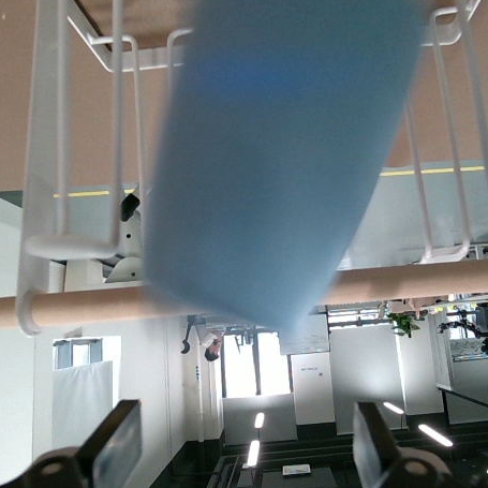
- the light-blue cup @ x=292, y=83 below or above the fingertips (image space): above
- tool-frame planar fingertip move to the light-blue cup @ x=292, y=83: 1 inch right / 5 inches up
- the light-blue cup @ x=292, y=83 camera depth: 5 inches
